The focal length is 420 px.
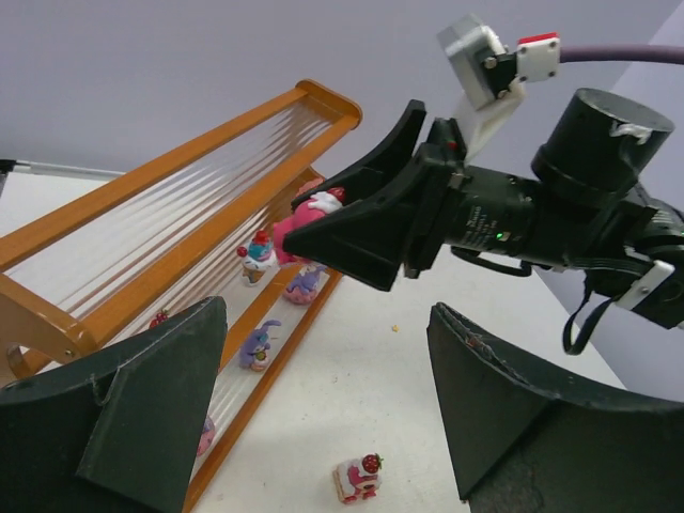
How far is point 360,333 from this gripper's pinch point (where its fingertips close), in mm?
576

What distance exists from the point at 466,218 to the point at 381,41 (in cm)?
60.3

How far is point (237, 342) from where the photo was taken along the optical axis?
1.434 feet

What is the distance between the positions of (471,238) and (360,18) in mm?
591

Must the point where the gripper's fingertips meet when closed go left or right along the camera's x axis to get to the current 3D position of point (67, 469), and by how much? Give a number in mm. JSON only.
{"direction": "left", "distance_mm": 38}

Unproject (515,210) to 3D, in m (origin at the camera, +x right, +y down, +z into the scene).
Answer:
(0.112, -0.033, 0.267)

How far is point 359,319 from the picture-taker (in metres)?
0.737

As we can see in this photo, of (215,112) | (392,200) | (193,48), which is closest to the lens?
(392,200)

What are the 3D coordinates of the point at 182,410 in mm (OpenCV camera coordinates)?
(-41, 39, 109)

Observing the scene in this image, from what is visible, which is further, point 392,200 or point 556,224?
point 556,224

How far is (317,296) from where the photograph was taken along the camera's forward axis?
0.728 metres

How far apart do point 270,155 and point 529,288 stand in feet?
2.503

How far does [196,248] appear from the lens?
329 millimetres

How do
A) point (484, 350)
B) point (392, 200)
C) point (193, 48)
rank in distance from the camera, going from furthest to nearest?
point (193, 48)
point (392, 200)
point (484, 350)

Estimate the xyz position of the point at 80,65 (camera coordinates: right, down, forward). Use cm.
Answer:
(-40.5, -30.6, 64.9)

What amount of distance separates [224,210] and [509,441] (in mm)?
335

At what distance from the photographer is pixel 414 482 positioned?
1.848ft

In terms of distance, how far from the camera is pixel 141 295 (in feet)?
0.927

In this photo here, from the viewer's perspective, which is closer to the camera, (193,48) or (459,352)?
(459,352)

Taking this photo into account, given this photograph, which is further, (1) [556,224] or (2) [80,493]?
(1) [556,224]

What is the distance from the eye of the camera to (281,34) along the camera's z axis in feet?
2.283

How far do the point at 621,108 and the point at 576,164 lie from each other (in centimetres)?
3.7

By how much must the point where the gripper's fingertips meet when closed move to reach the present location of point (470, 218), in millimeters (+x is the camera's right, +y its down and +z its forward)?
(88, -44, 118)

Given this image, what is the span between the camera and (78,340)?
237mm

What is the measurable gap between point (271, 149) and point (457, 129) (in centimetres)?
27.6

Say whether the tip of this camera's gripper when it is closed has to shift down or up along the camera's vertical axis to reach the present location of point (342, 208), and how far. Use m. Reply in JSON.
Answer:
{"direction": "up", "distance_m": 0.051}

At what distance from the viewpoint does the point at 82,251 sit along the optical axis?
0.980 feet
